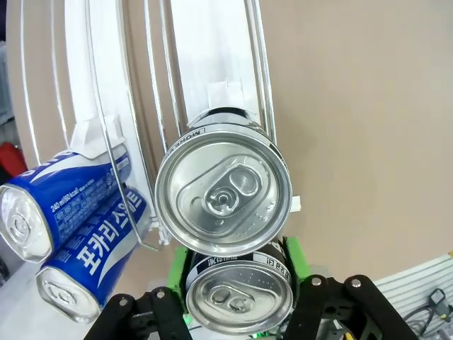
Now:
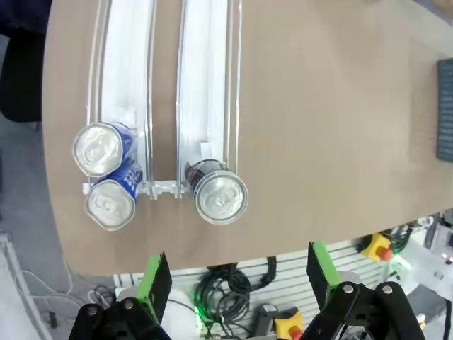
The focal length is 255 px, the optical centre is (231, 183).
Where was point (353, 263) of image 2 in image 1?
[439, 261]
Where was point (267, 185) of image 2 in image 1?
[338, 199]
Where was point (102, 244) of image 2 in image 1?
[121, 283]
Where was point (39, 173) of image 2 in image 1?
hidden
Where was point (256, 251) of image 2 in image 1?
hidden
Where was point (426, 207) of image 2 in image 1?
out of view
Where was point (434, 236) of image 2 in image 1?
out of view
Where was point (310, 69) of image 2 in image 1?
[385, 9]
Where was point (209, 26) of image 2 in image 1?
out of view
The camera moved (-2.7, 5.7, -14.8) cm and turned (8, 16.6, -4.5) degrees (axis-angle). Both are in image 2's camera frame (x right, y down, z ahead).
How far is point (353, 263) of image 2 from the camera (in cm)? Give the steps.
In image 1: (439, 261)
Lens distortion: too large to triangulate
Depth by eye: about 72.1 cm
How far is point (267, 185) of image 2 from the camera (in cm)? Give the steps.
In image 1: (338, 199)
Lens distortion: too large to triangulate
Depth by eye: about 42.7 cm
